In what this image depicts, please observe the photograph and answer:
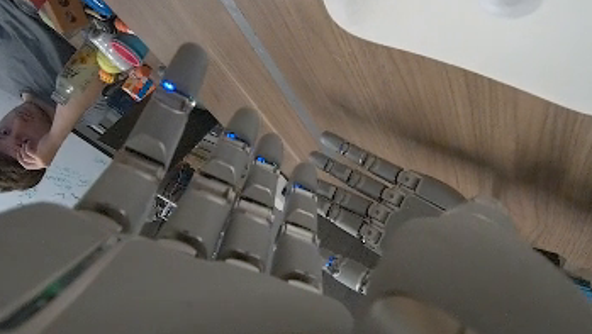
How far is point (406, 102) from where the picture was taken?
34.8 cm

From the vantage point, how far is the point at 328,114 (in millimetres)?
455

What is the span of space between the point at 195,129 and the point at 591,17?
726 mm

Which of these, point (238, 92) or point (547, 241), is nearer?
point (547, 241)

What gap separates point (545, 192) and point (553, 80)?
174mm

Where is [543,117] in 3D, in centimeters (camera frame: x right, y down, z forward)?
(18.3, -3.3, 27.2)

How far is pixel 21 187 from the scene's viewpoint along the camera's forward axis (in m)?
1.34

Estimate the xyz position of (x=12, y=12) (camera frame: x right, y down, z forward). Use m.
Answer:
(-0.904, -0.454, 1.246)

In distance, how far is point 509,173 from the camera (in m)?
0.36

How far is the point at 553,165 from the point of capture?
31.2 cm

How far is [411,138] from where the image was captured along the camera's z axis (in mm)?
399

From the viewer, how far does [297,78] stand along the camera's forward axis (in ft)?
1.39

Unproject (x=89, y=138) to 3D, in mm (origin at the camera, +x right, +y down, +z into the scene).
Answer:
(-1063, -134, 1977)

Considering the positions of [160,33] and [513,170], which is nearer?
[513,170]

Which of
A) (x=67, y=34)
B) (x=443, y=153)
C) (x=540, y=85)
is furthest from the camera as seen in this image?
(x=67, y=34)

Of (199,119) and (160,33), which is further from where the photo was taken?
(199,119)

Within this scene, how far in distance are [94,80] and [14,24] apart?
0.50 m

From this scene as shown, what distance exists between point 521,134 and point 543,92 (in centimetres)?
8.3

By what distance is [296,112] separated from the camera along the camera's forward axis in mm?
500

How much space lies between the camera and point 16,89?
1375 mm

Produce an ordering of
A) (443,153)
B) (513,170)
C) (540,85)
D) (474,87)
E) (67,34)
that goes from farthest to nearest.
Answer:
(67,34) → (443,153) → (513,170) → (474,87) → (540,85)

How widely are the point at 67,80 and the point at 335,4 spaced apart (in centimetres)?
90.5

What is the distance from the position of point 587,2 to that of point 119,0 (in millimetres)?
499
